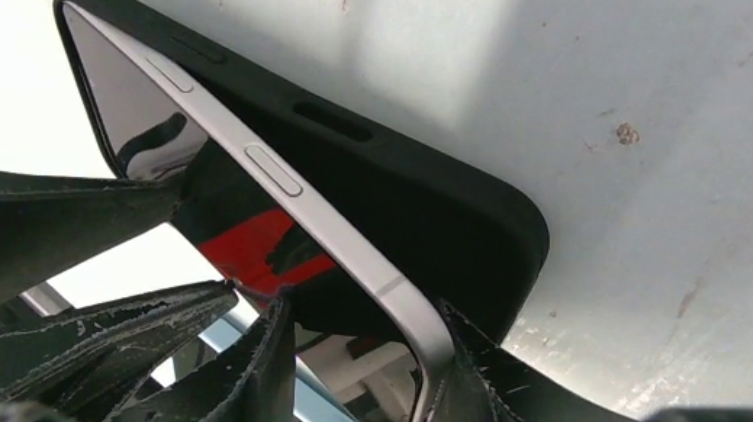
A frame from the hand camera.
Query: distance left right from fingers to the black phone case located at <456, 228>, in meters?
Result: 0.019 m to the right
